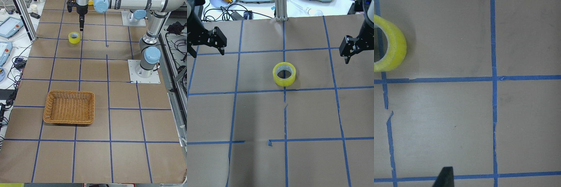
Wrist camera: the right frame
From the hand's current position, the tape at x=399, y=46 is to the left.
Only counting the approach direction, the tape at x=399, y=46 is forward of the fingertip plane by 9.4 in.
